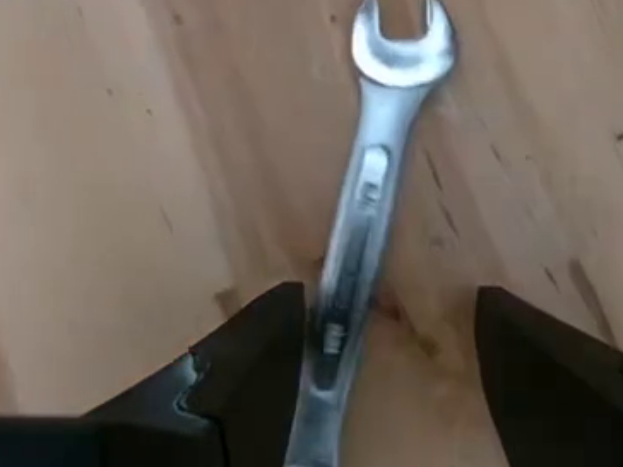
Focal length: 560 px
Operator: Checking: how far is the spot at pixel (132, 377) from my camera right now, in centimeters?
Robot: about 11.6 centimetres
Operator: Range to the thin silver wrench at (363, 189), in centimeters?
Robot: about 11.1 centimetres
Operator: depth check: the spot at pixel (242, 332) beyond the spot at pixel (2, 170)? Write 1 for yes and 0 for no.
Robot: 0
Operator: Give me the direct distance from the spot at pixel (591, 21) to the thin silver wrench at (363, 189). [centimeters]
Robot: about 6.2 centimetres
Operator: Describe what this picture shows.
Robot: A silver wrench lies on a light wooden surface, with the dark fingers of a gripper reaching in from the bottom of the view.
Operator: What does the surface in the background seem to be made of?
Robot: Light-colored wood
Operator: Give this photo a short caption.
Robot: Silver wrench on a wooden surface
